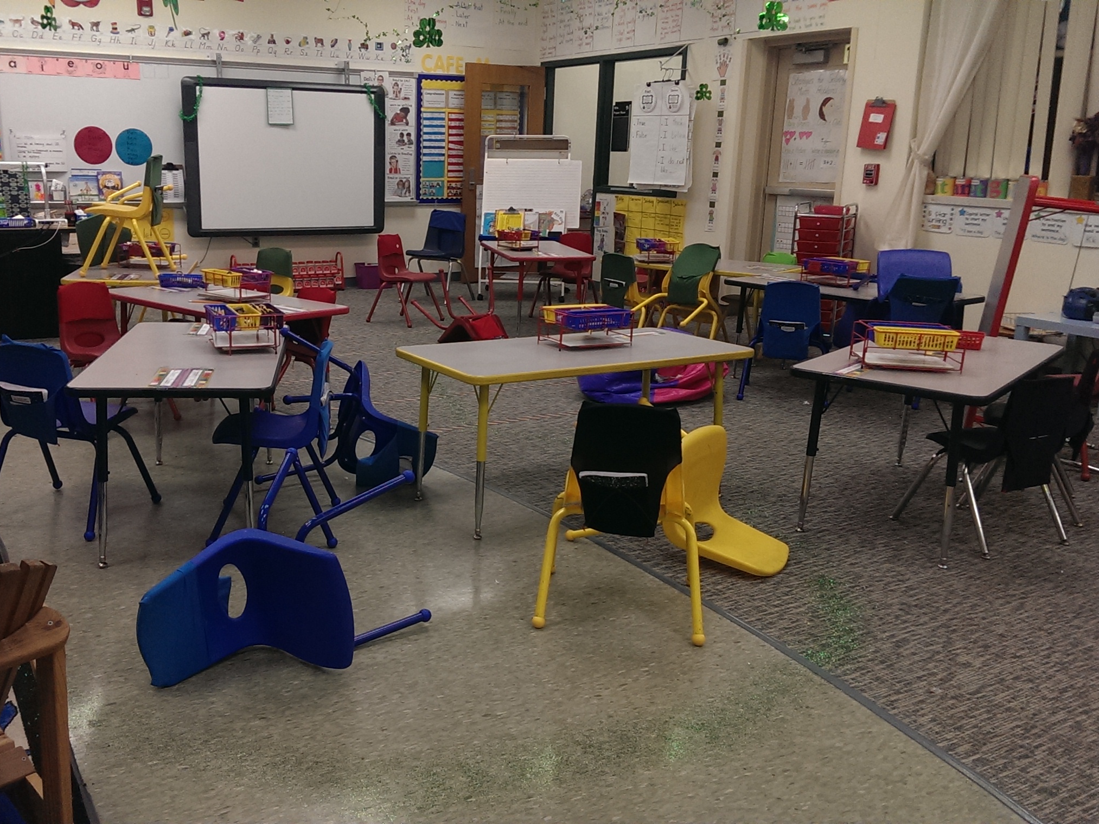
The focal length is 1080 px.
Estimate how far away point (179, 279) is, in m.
5.398
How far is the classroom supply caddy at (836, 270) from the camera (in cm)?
597.7
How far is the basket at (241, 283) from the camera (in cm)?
516.8
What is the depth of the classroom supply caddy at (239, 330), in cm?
398.9
